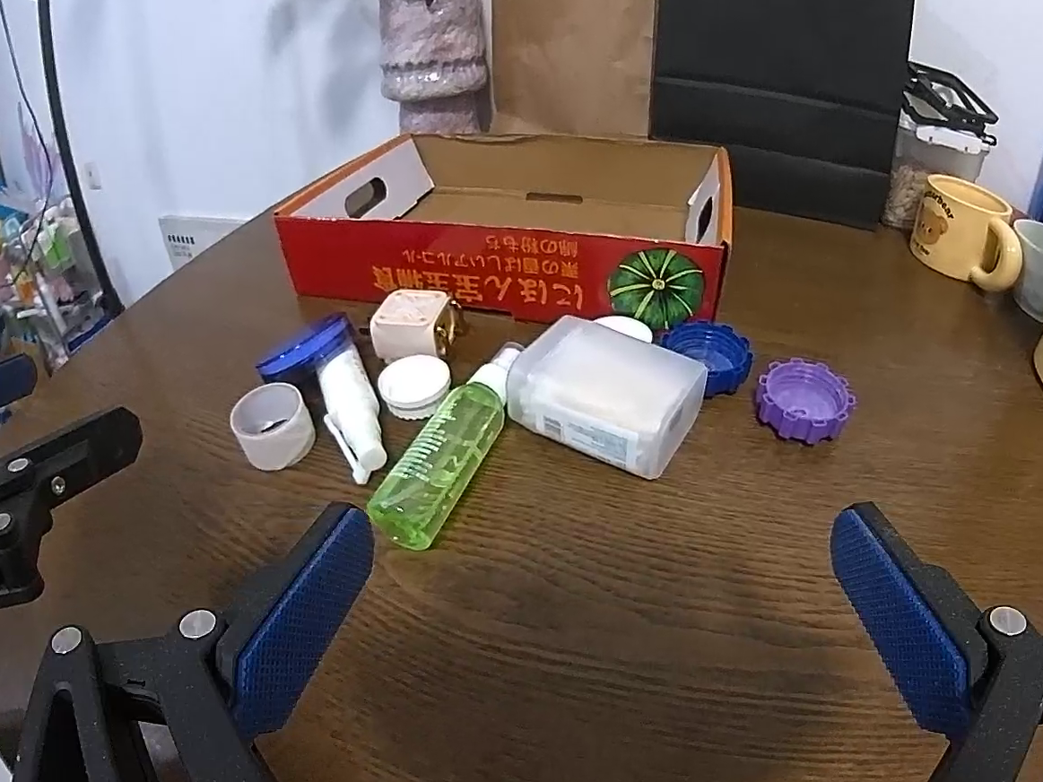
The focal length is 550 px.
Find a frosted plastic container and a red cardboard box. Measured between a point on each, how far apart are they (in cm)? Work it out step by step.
Frosted plastic container: pixel (613, 396), depth ≈ 25.0 cm
Red cardboard box: pixel (474, 205), depth ≈ 52.4 cm
Difference in the image plane ≈ 20.8 cm
Depth difference = 52.4 − 25.0 = 27.4 cm
Distance = √(difference in the image plane² + depth difference²) = √(20.8² + 27.4²) = 34.4 cm
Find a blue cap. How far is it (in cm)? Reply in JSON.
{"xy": [305, 351], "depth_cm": 27.2}
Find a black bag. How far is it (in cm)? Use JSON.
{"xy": [783, 20], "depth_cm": 43.7}
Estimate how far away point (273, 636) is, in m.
0.063
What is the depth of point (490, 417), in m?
0.257
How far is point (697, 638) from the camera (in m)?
0.189
